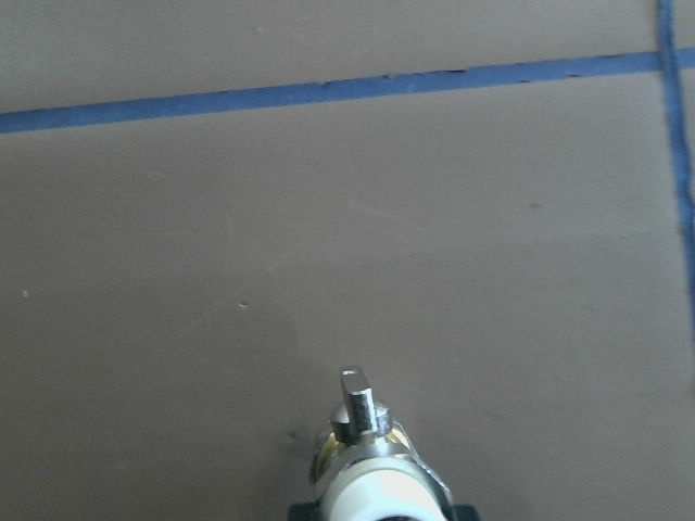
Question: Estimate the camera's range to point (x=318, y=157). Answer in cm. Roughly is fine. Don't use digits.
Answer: Twenty-four centimetres.

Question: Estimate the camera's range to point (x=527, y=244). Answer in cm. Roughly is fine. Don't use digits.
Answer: Twenty-four centimetres.

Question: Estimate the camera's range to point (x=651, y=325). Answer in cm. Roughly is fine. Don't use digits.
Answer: Twenty-four centimetres.

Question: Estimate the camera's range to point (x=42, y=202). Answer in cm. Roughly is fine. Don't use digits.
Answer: Twenty-four centimetres.

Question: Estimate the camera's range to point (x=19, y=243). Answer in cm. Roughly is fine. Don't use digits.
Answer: Twenty-four centimetres.

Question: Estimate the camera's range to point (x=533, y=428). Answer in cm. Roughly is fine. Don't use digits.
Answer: Twenty-three centimetres.

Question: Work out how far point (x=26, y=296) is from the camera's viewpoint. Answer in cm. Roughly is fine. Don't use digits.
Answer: Twenty-four centimetres.

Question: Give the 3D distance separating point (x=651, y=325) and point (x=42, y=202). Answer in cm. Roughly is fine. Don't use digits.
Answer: Twenty-nine centimetres.

